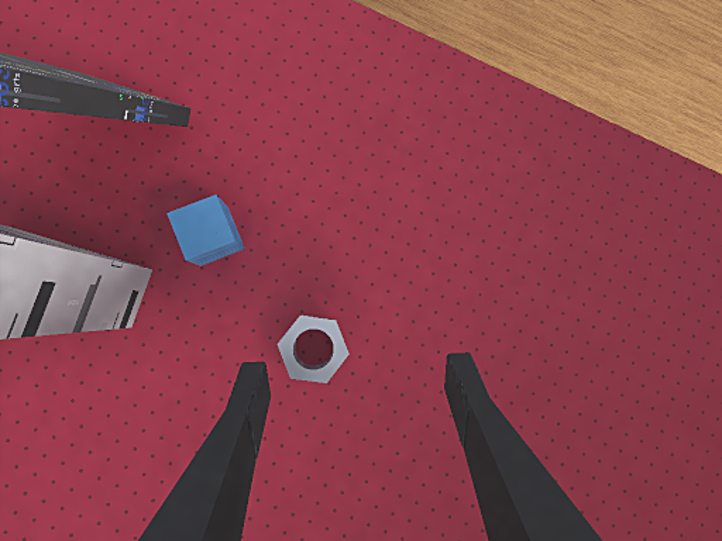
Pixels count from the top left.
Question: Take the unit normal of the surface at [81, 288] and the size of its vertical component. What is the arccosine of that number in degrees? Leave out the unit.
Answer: 90

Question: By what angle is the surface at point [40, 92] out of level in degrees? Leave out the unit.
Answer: 90

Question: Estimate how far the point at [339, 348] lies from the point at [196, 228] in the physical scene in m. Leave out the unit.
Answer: 0.093

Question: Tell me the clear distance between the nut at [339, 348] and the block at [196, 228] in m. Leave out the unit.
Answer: 0.049

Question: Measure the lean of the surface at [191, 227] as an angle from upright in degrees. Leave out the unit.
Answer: 90

